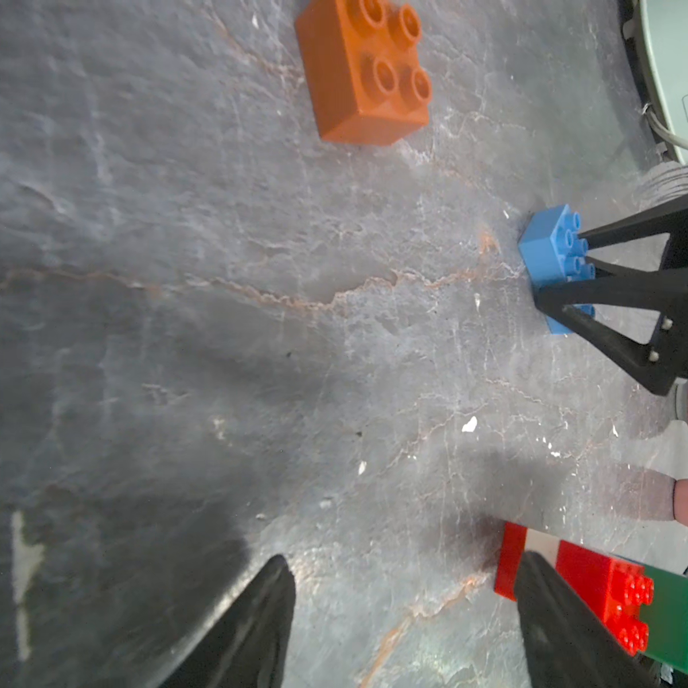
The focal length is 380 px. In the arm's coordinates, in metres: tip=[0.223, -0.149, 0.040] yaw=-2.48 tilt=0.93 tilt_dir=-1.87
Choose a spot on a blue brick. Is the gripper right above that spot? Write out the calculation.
Blue brick: pixel (554, 251)
Going straight down, the gripper lands at: (323, 525)
Gap right in the image: about 0.132 m
Gap up in the image: about 0.098 m
Image right, in the arm's axes = (cos(yaw), sin(yaw)) = (cos(-2.48), sin(-2.48)) = (-0.789, -0.614)
Image up, in the arm's axes = (-sin(yaw), cos(yaw)) = (0.614, -0.789)
Move = gap right * image right + gap up * image up = 0.132 * (-0.789, -0.614) + 0.098 * (0.614, -0.789) = (-0.044, -0.158) m
Target = tip + move = (0.223, -0.149) + (-0.044, -0.158) = (0.179, -0.307) m
Length of the move = sqrt((-0.044)^2 + (-0.158)^2) = 0.164 m
Lined up (within 0.02 m)? 0.164 >= 0.02, so no
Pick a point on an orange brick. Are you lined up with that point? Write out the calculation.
Orange brick: pixel (370, 89)
Going straight down, the gripper lands at: (323, 525)
Gap right in the image: about 0.003 m
Gap up in the image: about 0.118 m
Image right, in the arm's axes = (cos(yaw), sin(yaw)) = (cos(-2.48), sin(-2.48)) = (-0.789, -0.614)
Image up, in the arm's axes = (-sin(yaw), cos(yaw)) = (0.614, -0.789)
Move = gap right * image right + gap up * image up = 0.003 * (-0.789, -0.614) + 0.118 * (0.614, -0.789) = (0.070, -0.095) m
Target = tip + move = (0.223, -0.149) + (0.070, -0.095) = (0.293, -0.244) m
Length of the move = sqrt(0.070^2 + (-0.095)^2) = 0.118 m
Lined up (within 0.02 m)? 0.118 >= 0.02, so no
